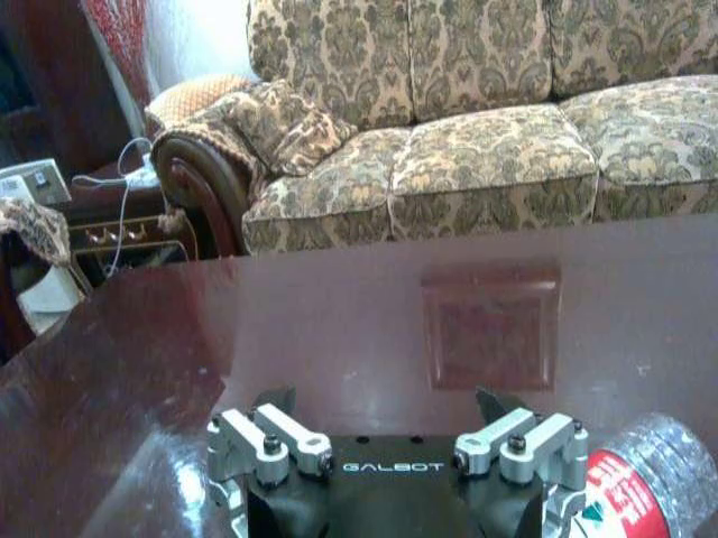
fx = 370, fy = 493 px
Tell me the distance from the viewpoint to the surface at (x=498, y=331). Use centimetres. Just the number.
51.0
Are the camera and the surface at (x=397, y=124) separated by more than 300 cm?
No.
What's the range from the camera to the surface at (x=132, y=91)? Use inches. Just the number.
81.5
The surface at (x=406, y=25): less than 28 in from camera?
No.
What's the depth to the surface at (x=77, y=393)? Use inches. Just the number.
23.7
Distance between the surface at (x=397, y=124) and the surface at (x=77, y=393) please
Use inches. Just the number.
51.7
